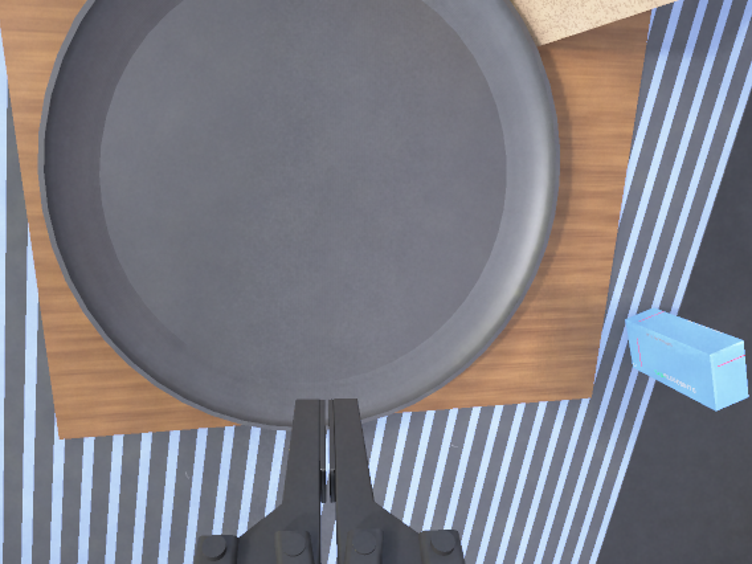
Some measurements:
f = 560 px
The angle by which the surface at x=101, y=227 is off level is 21 deg.
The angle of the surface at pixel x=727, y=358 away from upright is 89 deg.
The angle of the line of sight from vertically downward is 20 deg.
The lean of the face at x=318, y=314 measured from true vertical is 90 deg.
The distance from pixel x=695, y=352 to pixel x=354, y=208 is 18.5 centimeters.
